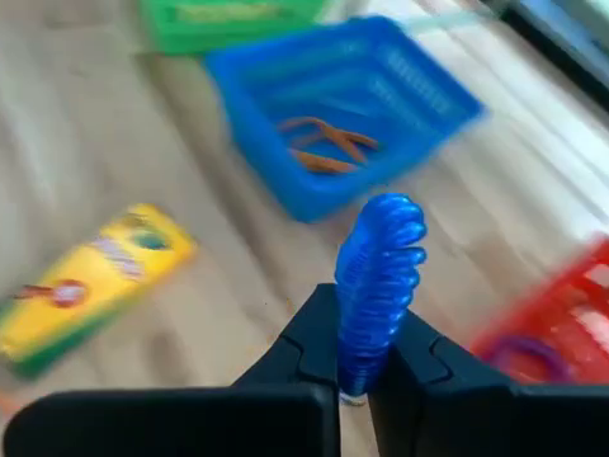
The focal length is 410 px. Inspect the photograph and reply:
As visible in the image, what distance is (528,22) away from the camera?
0.455 metres

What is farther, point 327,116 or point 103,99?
point 327,116

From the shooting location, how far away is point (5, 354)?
0.586ft

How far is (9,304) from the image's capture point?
18.9cm

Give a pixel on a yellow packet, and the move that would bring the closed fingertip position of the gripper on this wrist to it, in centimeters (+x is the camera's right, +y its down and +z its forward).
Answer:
[85, 286], offset (-11.9, 1.0, 9.1)

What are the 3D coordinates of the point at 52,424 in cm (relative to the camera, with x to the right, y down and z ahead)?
(-2.2, 1.7, 3.5)

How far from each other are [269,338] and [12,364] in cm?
11.5

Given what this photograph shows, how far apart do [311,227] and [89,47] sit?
214 millimetres

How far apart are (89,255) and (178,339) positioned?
2.41 inches

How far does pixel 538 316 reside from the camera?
255mm

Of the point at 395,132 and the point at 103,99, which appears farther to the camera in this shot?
the point at 395,132

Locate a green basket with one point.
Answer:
[234,17]

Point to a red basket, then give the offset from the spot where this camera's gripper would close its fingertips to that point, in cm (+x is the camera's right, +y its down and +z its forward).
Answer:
[593,319], offset (16.9, 3.9, 14.4)

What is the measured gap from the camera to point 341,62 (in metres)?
0.308

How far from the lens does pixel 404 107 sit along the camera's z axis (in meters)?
0.318

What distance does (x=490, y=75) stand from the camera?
0.406 meters

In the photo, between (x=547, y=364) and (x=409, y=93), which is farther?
(x=409, y=93)

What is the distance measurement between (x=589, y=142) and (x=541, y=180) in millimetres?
96

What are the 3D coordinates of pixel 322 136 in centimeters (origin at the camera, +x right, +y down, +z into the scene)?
(1.4, -6.7, 29.9)

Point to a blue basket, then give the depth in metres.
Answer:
[339, 107], 0.321 metres

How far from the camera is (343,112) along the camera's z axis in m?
0.319

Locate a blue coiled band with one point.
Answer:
[379,291]
